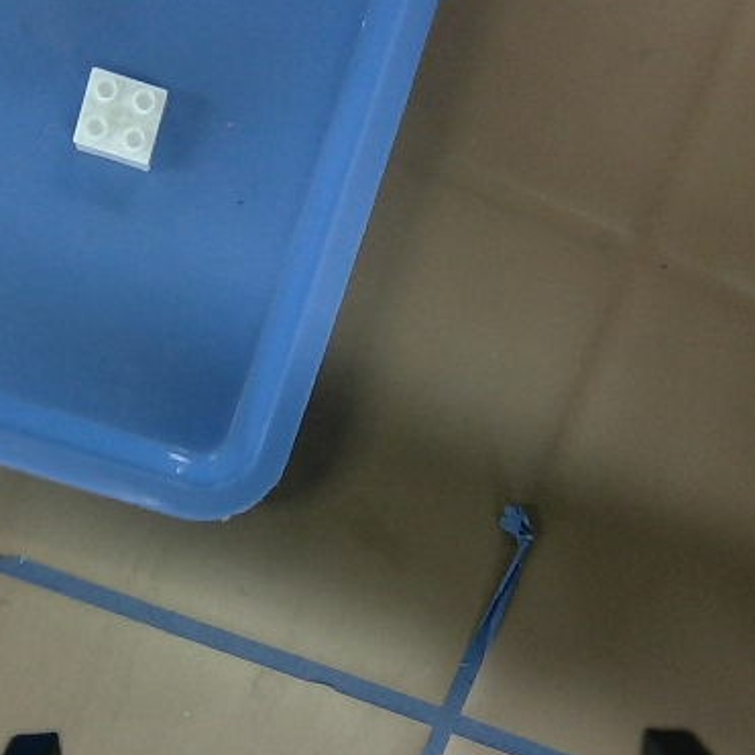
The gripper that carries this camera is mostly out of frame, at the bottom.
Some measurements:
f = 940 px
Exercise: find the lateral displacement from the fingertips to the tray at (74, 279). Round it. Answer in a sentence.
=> For the fingers to line up with the tray at (74, 279), the hand should shift 11 centimetres to the left.
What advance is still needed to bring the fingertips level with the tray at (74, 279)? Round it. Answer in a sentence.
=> The along-axis distance from the fingertips to the tray at (74, 279) works out to 27 centimetres.
